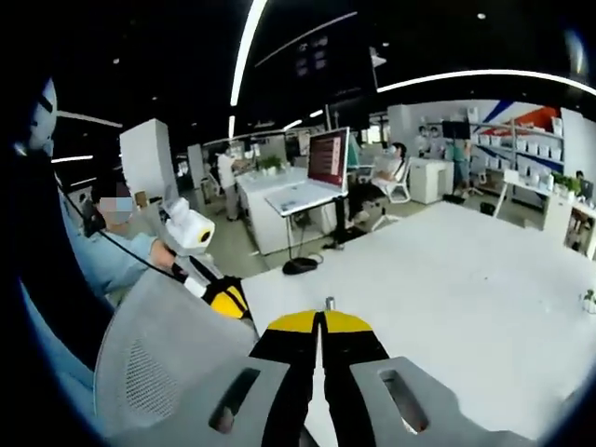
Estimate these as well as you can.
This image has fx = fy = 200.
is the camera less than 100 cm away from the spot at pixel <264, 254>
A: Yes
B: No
B

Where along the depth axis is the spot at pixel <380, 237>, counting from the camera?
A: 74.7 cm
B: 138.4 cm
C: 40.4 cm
A

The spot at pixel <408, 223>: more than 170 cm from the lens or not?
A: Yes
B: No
B

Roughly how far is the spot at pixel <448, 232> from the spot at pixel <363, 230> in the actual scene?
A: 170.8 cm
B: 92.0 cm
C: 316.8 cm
A

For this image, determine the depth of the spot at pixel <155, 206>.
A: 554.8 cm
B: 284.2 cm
B

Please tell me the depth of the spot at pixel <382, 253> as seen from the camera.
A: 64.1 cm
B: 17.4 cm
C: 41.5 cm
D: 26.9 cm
A

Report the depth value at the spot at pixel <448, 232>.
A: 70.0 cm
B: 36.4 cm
A

